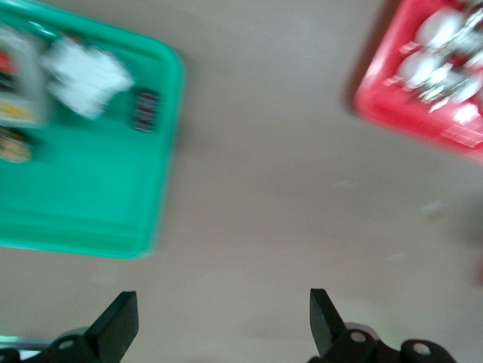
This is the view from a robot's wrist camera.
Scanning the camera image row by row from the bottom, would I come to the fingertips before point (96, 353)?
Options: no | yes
no
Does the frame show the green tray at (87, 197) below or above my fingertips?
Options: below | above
above
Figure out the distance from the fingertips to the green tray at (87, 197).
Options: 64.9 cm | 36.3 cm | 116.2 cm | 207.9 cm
36.3 cm
